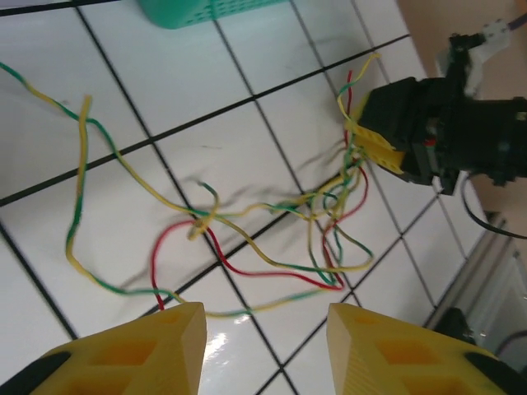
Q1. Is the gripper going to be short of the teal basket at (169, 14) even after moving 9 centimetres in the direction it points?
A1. yes

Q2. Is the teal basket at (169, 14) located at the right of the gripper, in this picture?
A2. no

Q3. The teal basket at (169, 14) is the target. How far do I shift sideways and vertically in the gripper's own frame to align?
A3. left by 6.6 centimetres; up by 8.7 centimetres

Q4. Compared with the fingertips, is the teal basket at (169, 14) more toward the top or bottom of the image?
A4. top

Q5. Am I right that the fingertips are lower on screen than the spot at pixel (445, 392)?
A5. no

